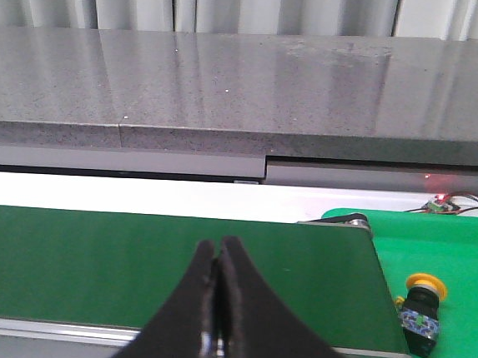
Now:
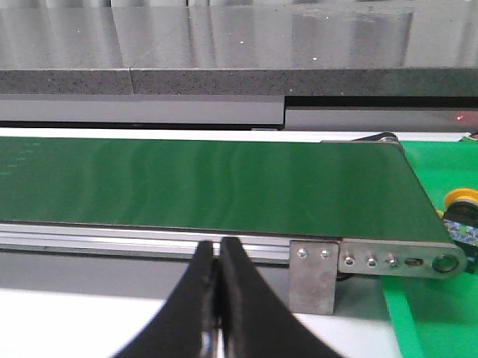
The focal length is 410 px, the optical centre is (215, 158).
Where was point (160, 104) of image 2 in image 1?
[147, 156]
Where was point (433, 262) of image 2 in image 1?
out of view
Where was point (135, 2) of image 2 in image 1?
[122, 24]
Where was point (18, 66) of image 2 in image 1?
[8, 115]
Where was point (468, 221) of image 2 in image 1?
[425, 310]
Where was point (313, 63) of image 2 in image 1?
[293, 125]
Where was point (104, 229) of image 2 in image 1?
[96, 328]
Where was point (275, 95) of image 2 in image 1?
[257, 154]
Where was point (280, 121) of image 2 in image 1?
[262, 175]
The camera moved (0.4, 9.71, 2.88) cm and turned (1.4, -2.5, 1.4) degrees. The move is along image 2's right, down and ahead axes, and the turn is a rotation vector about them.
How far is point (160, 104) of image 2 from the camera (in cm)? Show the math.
Match in image 1: (147, 156)
Lens distortion: small
With the camera's turn undone = (147, 156) rotated by (-1.4, 2.5, -1.4) degrees = (165, 167)
Disparity in y = 167 - 104 = 63 px
Pixels from centre = 167 - 158 = 9 px
Depth = (focal length * move down - pixels from centre * move ahead) / disparity = (410 * 9.71 - 9 * 2.88) / 63 = (3981.1 - 25.92) / 63 = 3955.18 / 63 = 62.8 cm
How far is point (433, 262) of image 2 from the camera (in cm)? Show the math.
Match in image 1: out of view, so can't triangulate
Estimated depth: about 28.3 cm
